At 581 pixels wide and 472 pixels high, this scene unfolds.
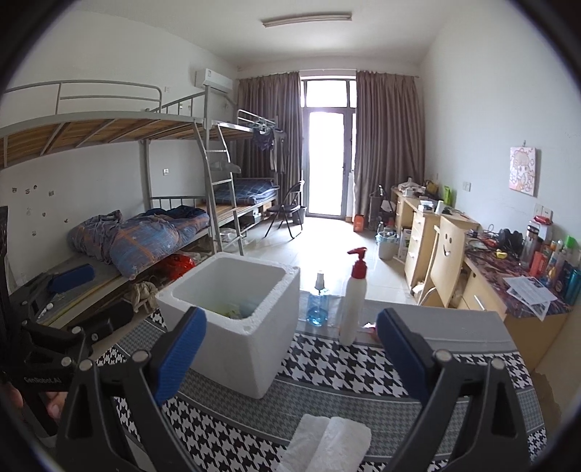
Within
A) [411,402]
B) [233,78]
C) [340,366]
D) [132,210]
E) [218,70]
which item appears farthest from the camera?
[233,78]

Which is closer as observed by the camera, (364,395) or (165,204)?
(364,395)

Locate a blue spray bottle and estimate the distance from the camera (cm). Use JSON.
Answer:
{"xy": [318, 302], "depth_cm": 44.9}

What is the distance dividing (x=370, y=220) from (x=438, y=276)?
7.353ft

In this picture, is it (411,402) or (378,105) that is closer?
(411,402)

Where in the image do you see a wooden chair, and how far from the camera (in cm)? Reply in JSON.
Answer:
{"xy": [450, 251], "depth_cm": 94.1}

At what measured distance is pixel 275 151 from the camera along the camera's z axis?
3.331 m

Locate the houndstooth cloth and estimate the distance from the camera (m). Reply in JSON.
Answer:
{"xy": [349, 367], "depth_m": 0.354}

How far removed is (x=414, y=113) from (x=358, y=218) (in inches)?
82.15

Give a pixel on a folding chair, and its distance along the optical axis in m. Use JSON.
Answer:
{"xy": [289, 209], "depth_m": 3.112}

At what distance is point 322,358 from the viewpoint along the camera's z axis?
377mm

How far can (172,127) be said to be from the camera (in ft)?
5.539

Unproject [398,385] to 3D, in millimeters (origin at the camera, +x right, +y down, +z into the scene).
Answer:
(186, 240, 299)

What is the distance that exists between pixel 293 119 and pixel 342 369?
3873 millimetres

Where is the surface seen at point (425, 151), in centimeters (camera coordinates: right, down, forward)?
(218.3, -155.7, 287.9)

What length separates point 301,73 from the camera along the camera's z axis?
3.060 metres

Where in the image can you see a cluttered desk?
[508, 276]

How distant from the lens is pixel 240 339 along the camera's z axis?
0.231m

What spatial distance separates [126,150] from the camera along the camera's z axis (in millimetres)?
1790

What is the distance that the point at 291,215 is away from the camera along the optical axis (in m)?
3.532

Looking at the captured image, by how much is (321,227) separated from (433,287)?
2.371 metres

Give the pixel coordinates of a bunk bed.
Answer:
(109, 123)

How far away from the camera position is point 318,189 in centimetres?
388.7
